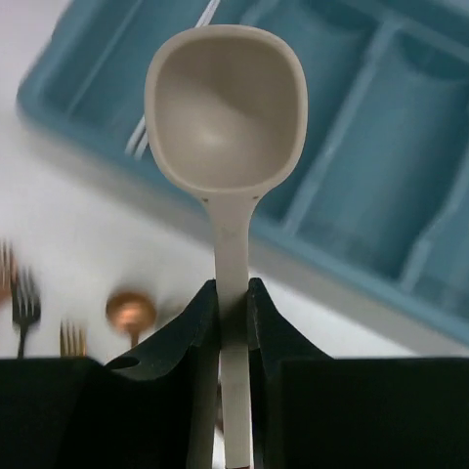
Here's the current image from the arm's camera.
Which way would a fan aimed from the white spoon at (226, 93) at the brown spoon at (131, 312) push the air, right or left as seen by the camera?
left
If this photo were mirrored top-to-bottom, would the white spoon at (226, 93) appear on the right or left of the brown spoon at (131, 312)?
right
Would the white spoon at (226, 93) have a bigger row number than the brown spoon at (131, 312) in an image array where row 0 is the top?
no
Suppose a sound pulse were emitted from the camera. Which would it hit later, the brown spoon at (131, 312) or the white spoon at (226, 93)?
the brown spoon
A robot must accept the correct claim about distance to the camera. Which does it accept: the white spoon at (226, 93) is nearer or the brown spoon at (131, 312) is nearer?
the white spoon is nearer
